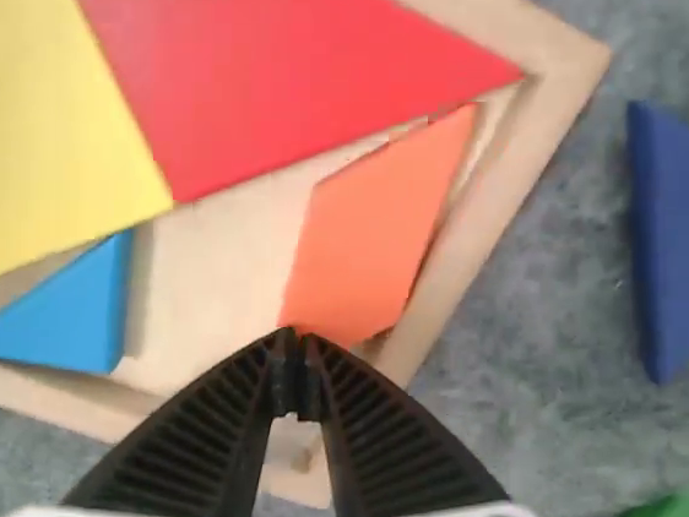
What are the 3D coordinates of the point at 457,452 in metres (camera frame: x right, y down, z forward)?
(0.018, 0.031, 0.091)

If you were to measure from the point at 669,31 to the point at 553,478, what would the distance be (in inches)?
4.50

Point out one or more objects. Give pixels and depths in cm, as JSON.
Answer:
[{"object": "red triangle", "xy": [280, 64], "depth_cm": 10.7}, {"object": "tray", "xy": [551, 124], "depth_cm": 11.3}, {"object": "dark blue triangle", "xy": [679, 234], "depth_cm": 12.0}, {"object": "orange parallelogram", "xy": [373, 234], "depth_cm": 12.3}]

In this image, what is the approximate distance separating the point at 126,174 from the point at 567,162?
93 millimetres

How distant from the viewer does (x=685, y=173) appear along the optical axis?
114 mm

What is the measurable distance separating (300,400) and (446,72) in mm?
73

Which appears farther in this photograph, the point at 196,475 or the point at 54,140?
the point at 54,140

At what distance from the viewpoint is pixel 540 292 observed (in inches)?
5.26

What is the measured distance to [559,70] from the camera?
0.357 feet

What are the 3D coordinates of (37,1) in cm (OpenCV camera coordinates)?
(-5.7, -4.7, 10.1)

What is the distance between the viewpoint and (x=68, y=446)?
146mm

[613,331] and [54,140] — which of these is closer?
[54,140]

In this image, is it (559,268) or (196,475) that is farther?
(559,268)

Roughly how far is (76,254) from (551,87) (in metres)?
0.108

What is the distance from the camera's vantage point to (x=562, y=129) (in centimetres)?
11.4

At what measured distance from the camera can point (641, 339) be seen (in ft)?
0.451

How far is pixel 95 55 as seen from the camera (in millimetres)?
105

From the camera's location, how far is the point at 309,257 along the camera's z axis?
0.126m
